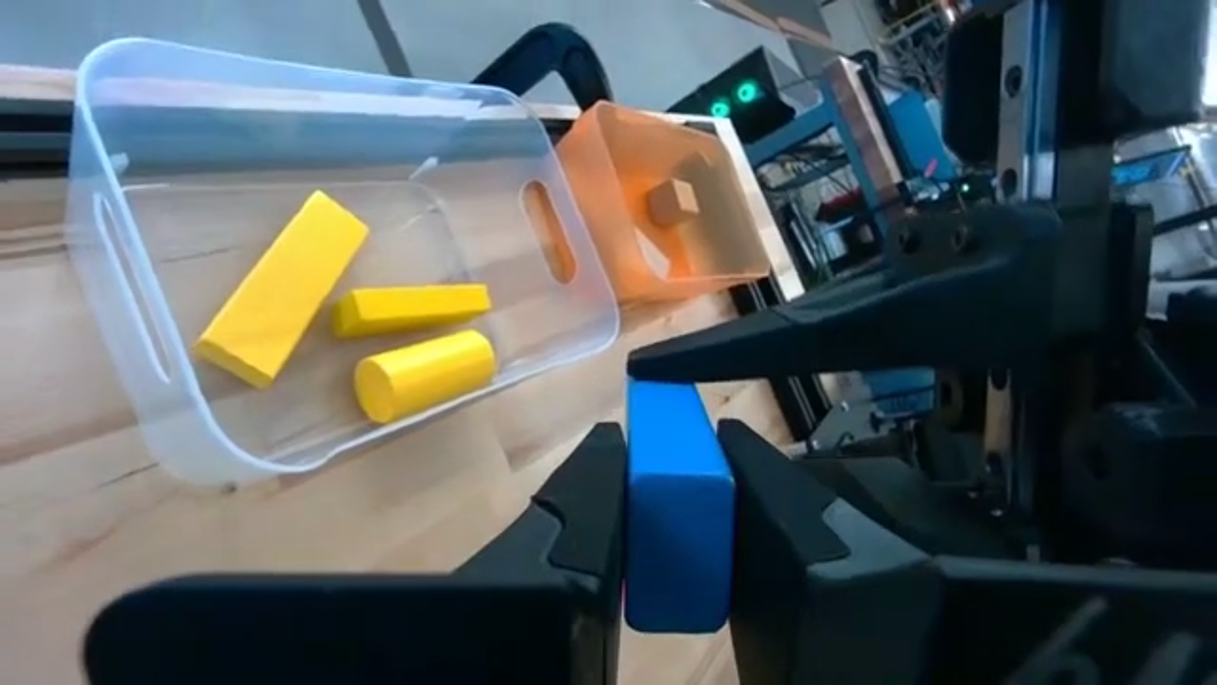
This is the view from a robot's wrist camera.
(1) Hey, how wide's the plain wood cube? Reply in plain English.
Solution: About 4.3 centimetres across.
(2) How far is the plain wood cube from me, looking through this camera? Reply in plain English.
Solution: The plain wood cube sits about 52.0 centimetres away.
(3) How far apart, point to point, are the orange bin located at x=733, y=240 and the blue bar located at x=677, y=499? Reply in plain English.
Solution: It's about 48.3 centimetres.
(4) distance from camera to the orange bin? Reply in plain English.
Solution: Close to 53.8 centimetres.
